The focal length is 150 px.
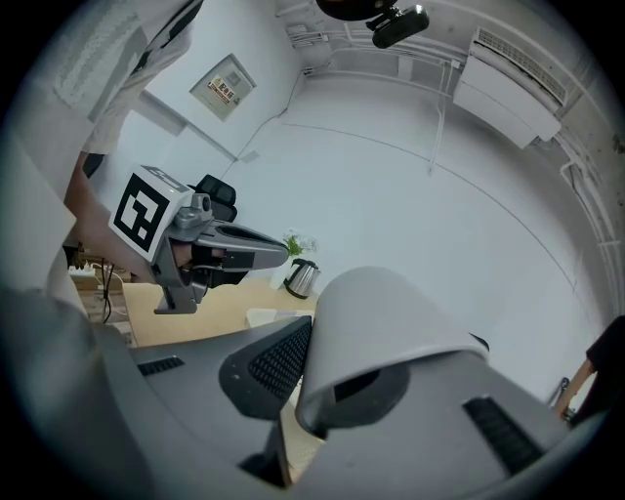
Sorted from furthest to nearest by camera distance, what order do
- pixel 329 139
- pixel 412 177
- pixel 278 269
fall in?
pixel 329 139 > pixel 412 177 > pixel 278 269

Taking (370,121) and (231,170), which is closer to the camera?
(370,121)

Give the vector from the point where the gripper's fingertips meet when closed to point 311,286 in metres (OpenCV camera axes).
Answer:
(-0.009, 0.182, 0.780)

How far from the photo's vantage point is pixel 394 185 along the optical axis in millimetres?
1015

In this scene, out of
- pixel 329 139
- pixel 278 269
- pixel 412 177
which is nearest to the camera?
pixel 278 269

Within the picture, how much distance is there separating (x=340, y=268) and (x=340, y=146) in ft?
3.561

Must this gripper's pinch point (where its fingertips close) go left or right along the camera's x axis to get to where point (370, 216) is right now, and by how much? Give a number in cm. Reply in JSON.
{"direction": "right", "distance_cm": 43.5}

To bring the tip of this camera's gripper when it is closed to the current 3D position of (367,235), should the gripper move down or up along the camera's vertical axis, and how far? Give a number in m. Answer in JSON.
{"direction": "up", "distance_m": 0.145}

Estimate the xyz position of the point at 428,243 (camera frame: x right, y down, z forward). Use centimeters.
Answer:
(82.0, -3.3, 90.2)

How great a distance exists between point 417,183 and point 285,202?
3.690 feet

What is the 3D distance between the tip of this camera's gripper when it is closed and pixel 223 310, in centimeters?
49.6

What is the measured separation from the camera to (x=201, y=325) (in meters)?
0.347

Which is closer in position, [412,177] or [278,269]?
[278,269]

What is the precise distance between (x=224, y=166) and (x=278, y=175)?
0.675 m

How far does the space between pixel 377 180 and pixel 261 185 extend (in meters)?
1.127

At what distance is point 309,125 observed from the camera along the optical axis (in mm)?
1327

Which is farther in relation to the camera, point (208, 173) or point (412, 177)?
point (208, 173)

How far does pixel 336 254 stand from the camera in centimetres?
111.6

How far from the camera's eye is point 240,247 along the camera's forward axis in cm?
14.4

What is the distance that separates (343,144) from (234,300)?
1462 mm

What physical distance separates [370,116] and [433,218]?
114.3cm

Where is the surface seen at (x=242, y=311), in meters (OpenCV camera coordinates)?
(-0.271, 0.239, 0.506)

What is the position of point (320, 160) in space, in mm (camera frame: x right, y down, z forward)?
(65, -806, 1237)

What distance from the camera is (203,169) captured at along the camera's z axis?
121.7 cm

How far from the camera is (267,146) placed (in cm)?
148.1

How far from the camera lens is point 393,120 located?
1039 millimetres

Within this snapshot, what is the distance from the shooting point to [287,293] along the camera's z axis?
838mm
